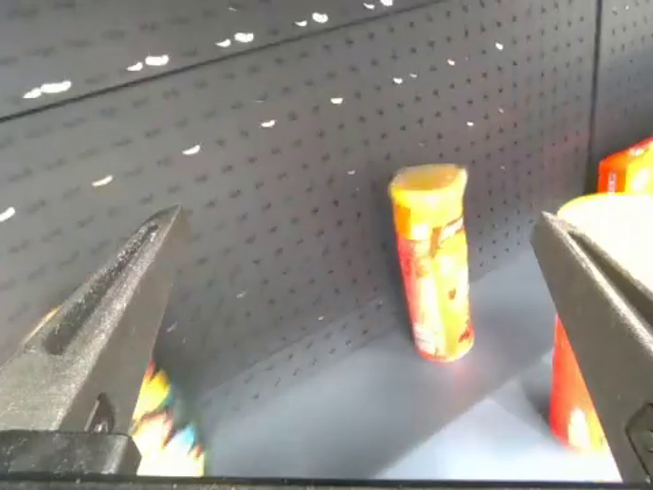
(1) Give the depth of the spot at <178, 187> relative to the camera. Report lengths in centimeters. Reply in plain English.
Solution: 38.8 cm from the camera.
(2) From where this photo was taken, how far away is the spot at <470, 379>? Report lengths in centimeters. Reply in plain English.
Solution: That's 47.2 cm.
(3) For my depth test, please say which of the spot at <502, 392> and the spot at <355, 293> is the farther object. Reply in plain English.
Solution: I think the spot at <355, 293>.
